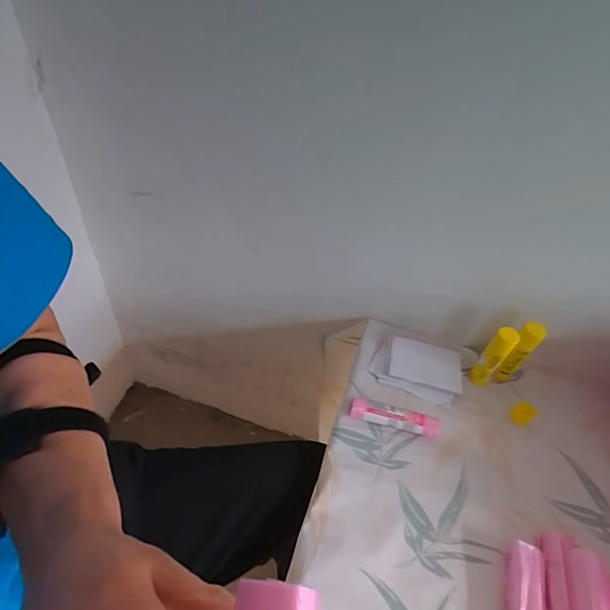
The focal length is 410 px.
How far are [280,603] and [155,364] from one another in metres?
0.940

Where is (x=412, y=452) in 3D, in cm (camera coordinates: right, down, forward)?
(14.1, 19.3, 53.4)

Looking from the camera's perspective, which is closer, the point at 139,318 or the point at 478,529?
the point at 478,529

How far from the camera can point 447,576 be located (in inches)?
17.43

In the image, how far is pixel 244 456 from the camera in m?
0.532

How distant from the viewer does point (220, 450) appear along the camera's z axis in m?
0.537

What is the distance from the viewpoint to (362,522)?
466 mm

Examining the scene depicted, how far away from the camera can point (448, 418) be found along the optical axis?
0.568m

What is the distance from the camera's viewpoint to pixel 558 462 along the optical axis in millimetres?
537

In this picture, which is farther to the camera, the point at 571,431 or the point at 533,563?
the point at 571,431

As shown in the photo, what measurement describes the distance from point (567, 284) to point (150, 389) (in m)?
0.946

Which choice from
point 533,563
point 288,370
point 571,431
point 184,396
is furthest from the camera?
point 184,396

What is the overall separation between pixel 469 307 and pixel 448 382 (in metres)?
0.113

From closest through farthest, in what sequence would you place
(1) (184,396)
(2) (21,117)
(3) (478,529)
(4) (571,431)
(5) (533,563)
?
(5) (533,563) → (3) (478,529) → (4) (571,431) → (2) (21,117) → (1) (184,396)

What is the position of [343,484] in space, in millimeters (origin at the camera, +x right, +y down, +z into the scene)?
(47, 217, 494)

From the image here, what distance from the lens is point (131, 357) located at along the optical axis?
1026 millimetres

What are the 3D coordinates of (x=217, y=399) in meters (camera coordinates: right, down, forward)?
(-0.215, 0.231, 0.999)

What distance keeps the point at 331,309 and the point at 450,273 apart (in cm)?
22.8

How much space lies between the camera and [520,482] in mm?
520

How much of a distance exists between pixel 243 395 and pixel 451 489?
1.797 ft

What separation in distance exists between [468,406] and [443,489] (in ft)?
0.437

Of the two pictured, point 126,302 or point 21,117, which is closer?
point 21,117

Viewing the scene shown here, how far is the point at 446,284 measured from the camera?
0.552m
